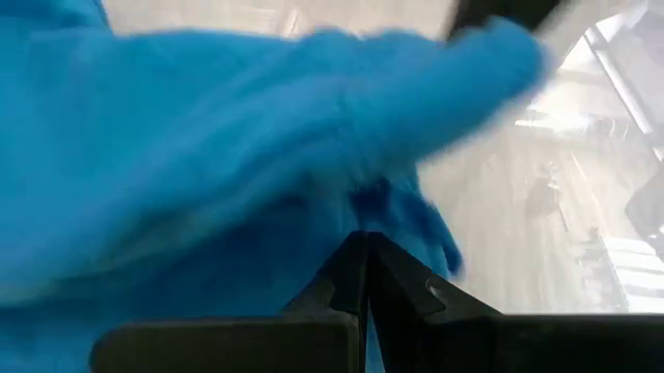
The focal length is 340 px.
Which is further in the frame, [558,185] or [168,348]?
[558,185]

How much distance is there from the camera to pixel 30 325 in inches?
4.39

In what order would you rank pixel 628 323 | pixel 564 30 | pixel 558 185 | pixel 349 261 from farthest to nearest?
pixel 564 30
pixel 558 185
pixel 349 261
pixel 628 323

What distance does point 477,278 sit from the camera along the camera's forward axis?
0.436ft

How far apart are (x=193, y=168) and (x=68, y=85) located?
0.111 m

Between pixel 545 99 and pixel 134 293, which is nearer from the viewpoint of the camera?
pixel 134 293

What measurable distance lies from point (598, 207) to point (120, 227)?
0.208m

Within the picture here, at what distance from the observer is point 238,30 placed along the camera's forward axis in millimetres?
224

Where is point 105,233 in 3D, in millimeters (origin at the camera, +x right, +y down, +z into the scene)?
(-78, 15, 113)

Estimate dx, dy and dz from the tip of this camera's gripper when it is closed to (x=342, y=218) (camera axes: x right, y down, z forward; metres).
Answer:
(-0.007, -0.007, 0.033)

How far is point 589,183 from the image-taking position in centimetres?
17.3

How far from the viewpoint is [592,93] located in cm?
22.6

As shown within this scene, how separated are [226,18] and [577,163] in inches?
9.39

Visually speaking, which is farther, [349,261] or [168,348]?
[349,261]

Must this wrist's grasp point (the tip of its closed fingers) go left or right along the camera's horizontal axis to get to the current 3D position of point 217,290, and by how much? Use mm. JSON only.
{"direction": "left", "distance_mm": 55}

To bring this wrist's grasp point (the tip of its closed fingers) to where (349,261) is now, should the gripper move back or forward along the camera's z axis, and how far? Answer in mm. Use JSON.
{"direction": "back", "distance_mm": 28}

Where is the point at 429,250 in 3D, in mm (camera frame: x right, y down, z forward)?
(38, 25, 137)

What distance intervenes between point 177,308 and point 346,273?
0.079m

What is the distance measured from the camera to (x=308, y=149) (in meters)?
0.110

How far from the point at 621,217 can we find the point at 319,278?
167 millimetres

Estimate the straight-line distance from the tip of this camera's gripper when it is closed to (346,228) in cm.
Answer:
3.3

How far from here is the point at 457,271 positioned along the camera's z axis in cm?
13.3

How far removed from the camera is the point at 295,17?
9.57 inches

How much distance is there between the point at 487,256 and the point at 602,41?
255mm

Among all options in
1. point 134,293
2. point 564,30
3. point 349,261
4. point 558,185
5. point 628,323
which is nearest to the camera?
point 628,323

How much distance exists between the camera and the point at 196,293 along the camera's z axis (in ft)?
0.412

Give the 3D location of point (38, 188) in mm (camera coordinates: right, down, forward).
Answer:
(-124, -1, 139)
